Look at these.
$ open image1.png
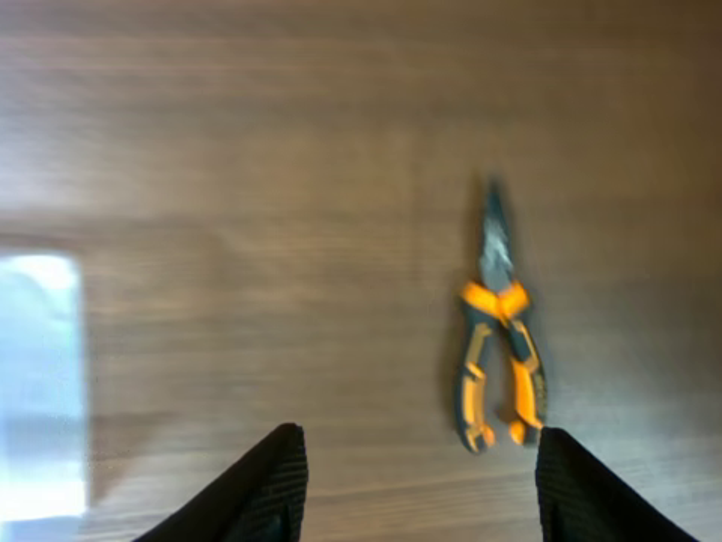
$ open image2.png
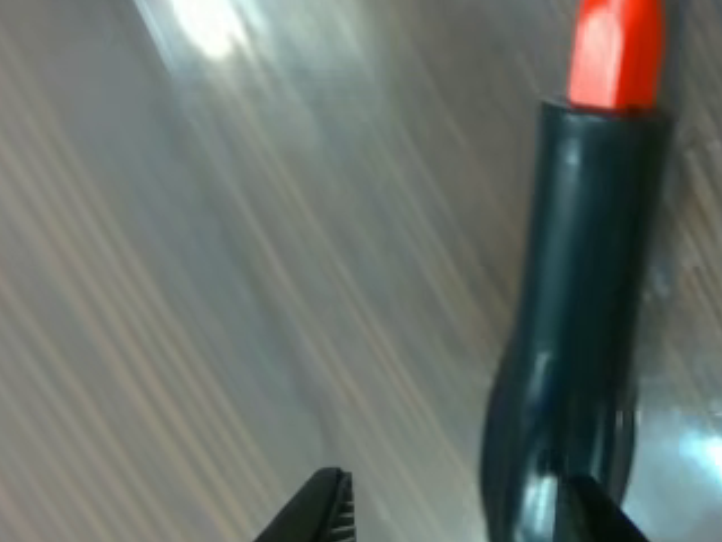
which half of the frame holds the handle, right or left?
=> right
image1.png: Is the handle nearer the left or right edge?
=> right
